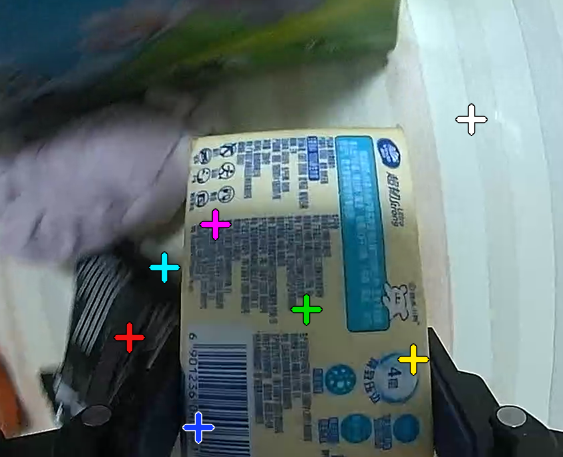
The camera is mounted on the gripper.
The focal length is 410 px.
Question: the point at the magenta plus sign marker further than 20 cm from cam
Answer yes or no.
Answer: No.

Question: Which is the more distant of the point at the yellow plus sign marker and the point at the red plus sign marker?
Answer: The point at the red plus sign marker.

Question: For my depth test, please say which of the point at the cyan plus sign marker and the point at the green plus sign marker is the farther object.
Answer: The point at the cyan plus sign marker.

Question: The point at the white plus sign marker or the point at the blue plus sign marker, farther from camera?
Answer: The point at the white plus sign marker.

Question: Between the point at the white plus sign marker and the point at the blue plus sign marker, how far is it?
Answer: About 13.6 cm.

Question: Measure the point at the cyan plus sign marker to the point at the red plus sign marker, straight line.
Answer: About 3.1 cm.

